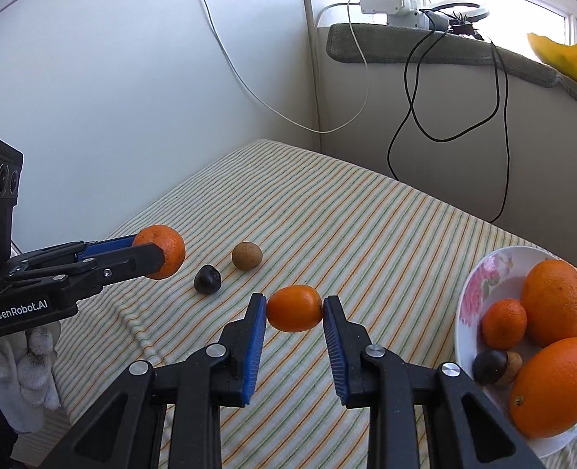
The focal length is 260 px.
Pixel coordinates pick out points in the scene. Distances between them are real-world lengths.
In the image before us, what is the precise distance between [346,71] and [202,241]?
1.313ft

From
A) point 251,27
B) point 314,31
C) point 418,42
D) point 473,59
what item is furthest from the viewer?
point 314,31

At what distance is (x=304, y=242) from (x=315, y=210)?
0.045 m

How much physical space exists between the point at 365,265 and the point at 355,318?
5.1cm

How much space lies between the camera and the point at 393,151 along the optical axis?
1.468 feet

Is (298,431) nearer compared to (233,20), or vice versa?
(298,431)

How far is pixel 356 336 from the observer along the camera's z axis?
0.081m

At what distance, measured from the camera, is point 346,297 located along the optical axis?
0.628 feet

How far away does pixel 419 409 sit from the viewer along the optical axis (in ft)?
0.383

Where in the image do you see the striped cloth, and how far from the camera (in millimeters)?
(373, 233), 232 millimeters

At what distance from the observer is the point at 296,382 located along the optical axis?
0.148 meters

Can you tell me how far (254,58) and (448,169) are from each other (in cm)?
39.0

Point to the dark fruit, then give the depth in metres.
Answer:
[207,279], 0.204 metres

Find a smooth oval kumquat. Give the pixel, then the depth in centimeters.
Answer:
(295,309), 10.3 centimeters

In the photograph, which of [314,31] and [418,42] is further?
[314,31]

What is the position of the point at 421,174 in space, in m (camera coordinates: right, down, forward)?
(0.254, -0.116, 0.433)

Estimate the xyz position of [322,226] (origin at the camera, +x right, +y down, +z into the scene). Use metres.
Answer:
(0.033, -0.008, 0.249)

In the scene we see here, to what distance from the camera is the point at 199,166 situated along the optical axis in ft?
1.245

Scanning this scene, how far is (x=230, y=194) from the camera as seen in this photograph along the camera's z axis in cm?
31.3

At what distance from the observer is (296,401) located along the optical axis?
13.9cm
